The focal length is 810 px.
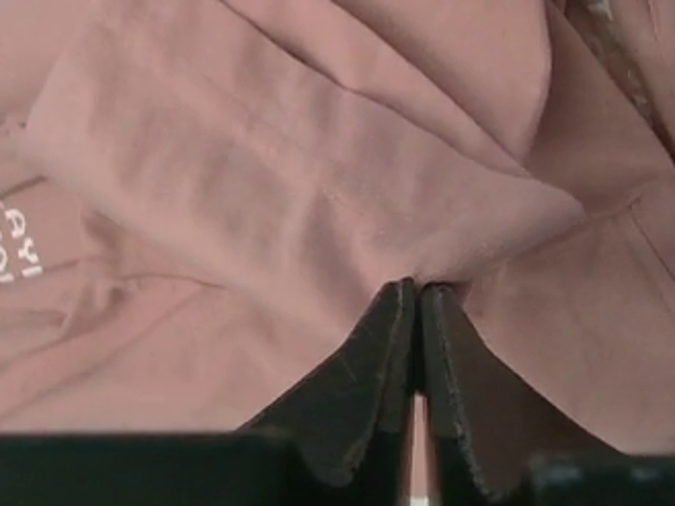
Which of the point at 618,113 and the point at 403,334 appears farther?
the point at 618,113

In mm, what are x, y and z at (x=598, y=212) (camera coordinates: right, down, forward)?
(63, -10, 190)

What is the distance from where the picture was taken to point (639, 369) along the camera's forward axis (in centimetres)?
18.4

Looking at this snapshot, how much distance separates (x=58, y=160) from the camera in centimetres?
22.7

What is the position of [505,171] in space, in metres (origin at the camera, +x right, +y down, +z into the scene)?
(0.038, -0.018, 0.178)

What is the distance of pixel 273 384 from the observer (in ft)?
0.950

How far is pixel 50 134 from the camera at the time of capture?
22.6 centimetres

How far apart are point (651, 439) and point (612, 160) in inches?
2.59

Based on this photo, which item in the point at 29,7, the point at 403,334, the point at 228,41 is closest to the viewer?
the point at 403,334

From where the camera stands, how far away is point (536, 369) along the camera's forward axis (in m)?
0.188

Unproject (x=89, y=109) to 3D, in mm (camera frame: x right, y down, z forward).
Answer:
(-66, -39, 222)

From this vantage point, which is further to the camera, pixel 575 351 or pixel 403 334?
pixel 575 351

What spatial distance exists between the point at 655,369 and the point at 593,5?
0.089 metres

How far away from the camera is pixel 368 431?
8.1cm

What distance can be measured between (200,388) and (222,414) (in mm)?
14

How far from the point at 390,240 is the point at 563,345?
4.9 centimetres

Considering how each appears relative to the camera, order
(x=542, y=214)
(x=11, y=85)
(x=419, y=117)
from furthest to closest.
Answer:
1. (x=11, y=85)
2. (x=419, y=117)
3. (x=542, y=214)

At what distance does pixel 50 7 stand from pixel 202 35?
0.309ft

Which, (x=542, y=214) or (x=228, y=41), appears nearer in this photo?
(x=542, y=214)

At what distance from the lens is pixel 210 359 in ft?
1.013

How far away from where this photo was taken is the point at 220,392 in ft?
1.012

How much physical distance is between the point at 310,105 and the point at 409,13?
33mm

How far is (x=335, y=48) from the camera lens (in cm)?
20.2
